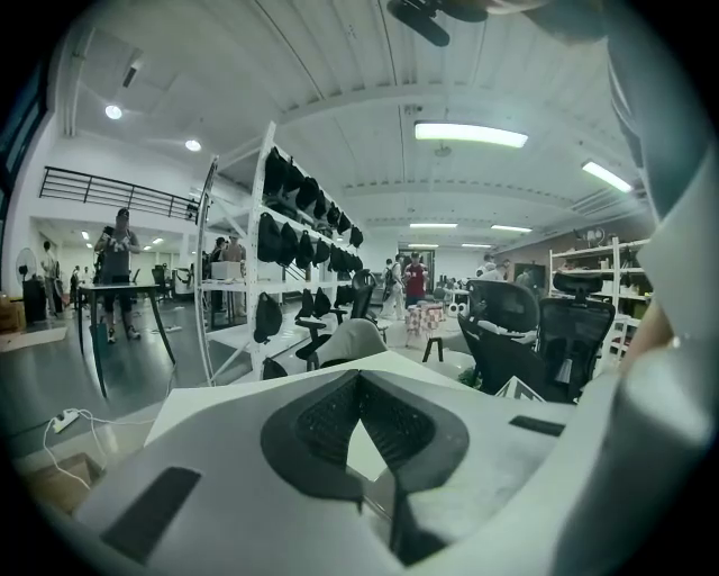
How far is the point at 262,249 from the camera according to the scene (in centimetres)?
78.4

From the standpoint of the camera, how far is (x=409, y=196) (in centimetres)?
331.3

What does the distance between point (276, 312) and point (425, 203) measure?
154.86 inches

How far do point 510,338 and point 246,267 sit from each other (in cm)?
113.0

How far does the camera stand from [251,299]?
767 millimetres

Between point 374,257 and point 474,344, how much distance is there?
4292 mm

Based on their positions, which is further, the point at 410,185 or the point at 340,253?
the point at 410,185

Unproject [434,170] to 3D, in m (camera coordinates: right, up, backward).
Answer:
(1.242, 1.937, -2.340)

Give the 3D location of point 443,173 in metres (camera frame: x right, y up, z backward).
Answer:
(1.474, 1.997, -2.466)

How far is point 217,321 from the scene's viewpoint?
2.431m

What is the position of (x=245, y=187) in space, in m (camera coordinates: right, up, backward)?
(-1.002, 0.891, -1.211)

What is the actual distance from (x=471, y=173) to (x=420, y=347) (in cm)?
309.3

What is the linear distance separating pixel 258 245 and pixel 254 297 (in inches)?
10.42

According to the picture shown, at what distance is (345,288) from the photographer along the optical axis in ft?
6.589

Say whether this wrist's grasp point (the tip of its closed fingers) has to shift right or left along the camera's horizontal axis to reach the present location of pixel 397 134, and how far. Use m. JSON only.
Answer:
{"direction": "right", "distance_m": 0.485}

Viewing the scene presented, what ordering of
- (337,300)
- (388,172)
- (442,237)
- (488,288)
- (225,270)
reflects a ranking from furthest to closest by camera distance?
(442,237) > (388,172) > (225,270) > (337,300) > (488,288)

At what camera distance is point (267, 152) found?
2.428 ft

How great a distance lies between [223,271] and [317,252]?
6.455 feet

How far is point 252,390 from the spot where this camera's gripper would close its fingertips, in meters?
0.501

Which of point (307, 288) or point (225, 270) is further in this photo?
point (225, 270)

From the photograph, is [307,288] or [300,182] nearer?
[300,182]

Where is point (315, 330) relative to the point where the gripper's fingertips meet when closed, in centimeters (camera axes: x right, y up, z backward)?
(-33.9, -26.8, -113.7)

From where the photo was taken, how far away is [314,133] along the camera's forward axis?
5.588ft

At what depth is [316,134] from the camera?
1723mm

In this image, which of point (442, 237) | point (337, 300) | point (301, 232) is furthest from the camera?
point (442, 237)

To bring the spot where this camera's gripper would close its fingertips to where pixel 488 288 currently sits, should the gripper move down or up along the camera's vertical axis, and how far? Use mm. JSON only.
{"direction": "up", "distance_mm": 51}

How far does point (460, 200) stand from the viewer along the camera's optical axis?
3.234m
